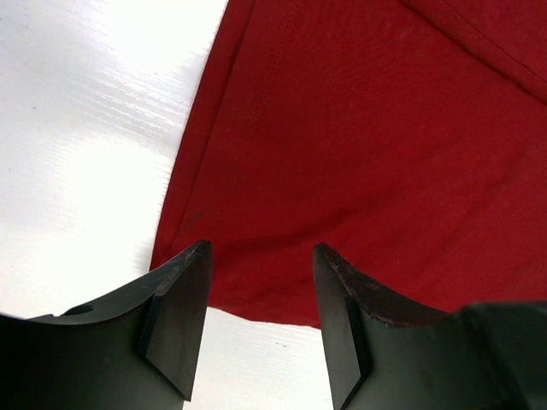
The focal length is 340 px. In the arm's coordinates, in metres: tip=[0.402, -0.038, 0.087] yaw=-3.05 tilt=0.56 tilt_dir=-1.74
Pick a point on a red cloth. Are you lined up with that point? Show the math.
Red cloth: at (346, 128)
Spot straight below the gripper: (249, 196)
Gap right in the picture ≈ 0.062 m
Gap up in the picture ≈ 0.042 m
Picture right, in the arm's axes = (cos(yaw), sin(yaw)) = (cos(-3.05), sin(-3.05)) = (-0.996, -0.091)
Picture up, in the arm's axes = (-sin(yaw), cos(yaw)) = (0.091, -0.996)
Move = gap right · picture right + gap up · picture up = 0.062 · (-0.996, -0.091) + 0.042 · (0.091, -0.996) = (-0.058, -0.047) m
Goal = tip + move = (0.402, -0.038) + (-0.058, -0.047) = (0.344, -0.085) m
Length of the move = √((-0.058)² + (-0.047)²) = 0.075 m
Lined up (within 0.02 m)? 0.075 ≥ 0.02, so no
